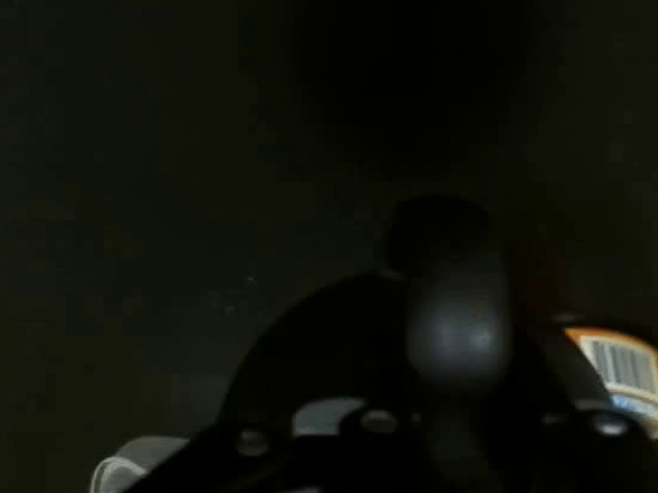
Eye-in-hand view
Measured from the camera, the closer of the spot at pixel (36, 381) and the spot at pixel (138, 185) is the spot at pixel (138, 185).
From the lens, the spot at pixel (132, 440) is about 41.2cm away.
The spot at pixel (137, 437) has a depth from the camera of 41.0cm.
